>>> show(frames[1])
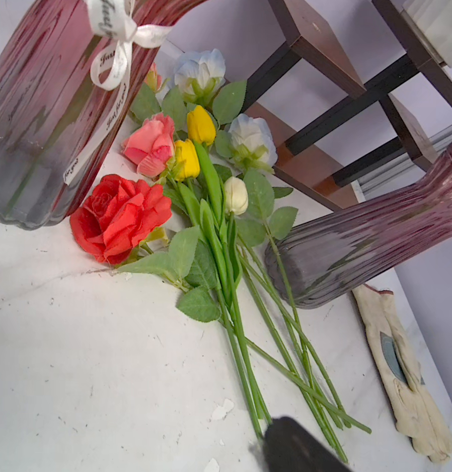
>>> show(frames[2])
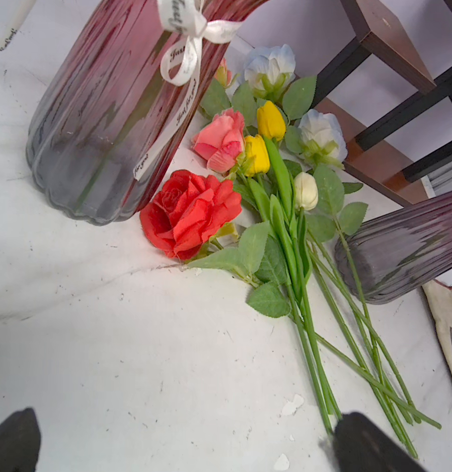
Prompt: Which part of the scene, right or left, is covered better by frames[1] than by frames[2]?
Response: right

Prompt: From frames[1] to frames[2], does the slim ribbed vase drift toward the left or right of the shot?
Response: right

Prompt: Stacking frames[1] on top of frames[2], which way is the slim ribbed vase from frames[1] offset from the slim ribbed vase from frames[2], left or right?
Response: left

